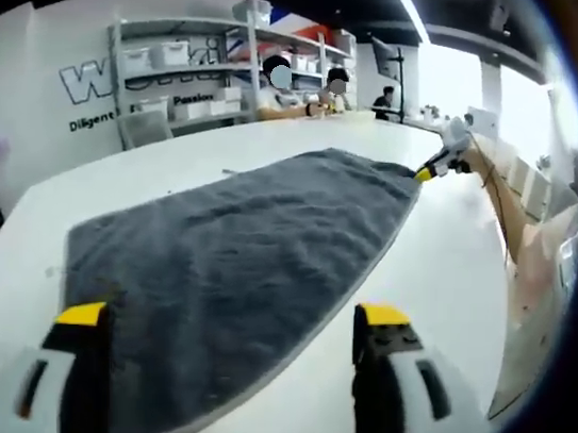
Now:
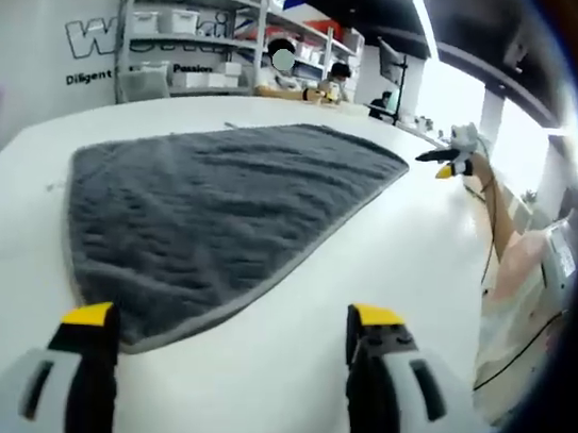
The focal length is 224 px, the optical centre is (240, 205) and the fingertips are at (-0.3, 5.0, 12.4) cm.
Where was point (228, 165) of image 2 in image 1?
[222, 235]
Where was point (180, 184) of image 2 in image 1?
[170, 268]
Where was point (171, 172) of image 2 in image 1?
[162, 252]
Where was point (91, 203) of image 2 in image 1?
[85, 298]
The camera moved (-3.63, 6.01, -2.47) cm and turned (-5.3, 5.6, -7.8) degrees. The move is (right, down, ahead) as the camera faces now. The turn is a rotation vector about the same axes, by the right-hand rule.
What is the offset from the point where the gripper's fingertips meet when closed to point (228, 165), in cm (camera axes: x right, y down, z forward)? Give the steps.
Match in image 1: (222, 235)
Lens distortion: small
With the camera's turn undone = (222, 235) rotated by (5.3, -5.6, 7.8) degrees = (197, 210)
Shift in y = 210 - 165 = 45 px
Pixels from centre = 210 - 205 = 5 px
Depth = (focal length * move down - pixels from centre * move ahead) / shift = (224 * 6.01 - 5 * (-2.47)) / 45 = (1346.24 - (-12.35)) / 45 = 1358.59 / 45 = 30.2 cm
Right of the camera = (x - centre x) * depth / focal length = (228 - 240) * 30.2 / 224 = -1.6 cm
Down from the camera = (y - centre y) * depth / focal length = (165 - 205) * 30.2 / 224 = -5.4 cm
From the fingertips = (right, down, depth) - fingertips = (-1.6, -5.4, 30.2) - (-0.3, 5.0, 12.4) = (-1.3, -10.4, 17.8) cm
Would closing now pinch that exact spot? no
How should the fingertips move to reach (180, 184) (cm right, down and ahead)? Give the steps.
Match in image 1: (170, 268)
Lens distortion: too large to triangulate
Depth ~ 24.4 cm
Right of the camera ~ -6.8 cm
Down from the camera ~ -2.3 cm
From the fingertips = (right, down, depth) - fingertips = (-6.8, -2.3, 24.4) - (-0.3, 5.0, 12.4) = (-6.5, -7.3, 12.0) cm
Would closing now pinch that exact spot? no
